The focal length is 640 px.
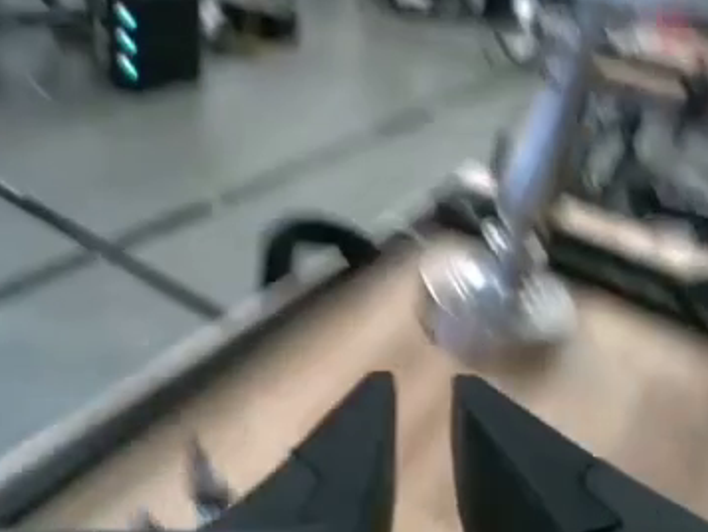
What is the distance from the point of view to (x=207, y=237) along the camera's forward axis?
7.256 feet

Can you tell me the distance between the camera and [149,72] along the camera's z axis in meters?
3.28

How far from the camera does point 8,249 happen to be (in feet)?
6.55

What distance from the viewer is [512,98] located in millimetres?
4112

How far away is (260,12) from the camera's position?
4.25 metres

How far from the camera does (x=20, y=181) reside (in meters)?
2.38

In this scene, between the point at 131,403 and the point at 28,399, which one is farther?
the point at 28,399

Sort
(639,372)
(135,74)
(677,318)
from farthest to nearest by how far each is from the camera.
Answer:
(135,74) > (677,318) > (639,372)

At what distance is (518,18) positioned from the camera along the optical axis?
5.04 meters

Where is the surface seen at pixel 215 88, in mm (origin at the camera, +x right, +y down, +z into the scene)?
(-741, -949, 3516)

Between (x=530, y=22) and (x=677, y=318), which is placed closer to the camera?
(x=677, y=318)

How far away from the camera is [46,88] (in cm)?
316.2

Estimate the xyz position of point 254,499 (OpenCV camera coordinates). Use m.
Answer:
(-0.010, 0.023, 0.063)

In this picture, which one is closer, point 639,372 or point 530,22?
point 639,372

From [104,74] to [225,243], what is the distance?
1.77 metres

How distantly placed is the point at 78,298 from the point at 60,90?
68.91 inches

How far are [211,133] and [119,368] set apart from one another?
5.327 ft

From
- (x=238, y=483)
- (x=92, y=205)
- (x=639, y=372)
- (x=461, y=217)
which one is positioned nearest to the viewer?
(x=238, y=483)

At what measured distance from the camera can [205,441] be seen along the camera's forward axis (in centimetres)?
39.4

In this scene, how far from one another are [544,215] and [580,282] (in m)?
0.17

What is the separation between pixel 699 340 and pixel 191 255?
175.5cm

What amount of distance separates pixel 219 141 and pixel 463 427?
294.6 cm

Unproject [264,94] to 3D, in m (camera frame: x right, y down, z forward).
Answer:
(-0.479, -0.924, 3.538)
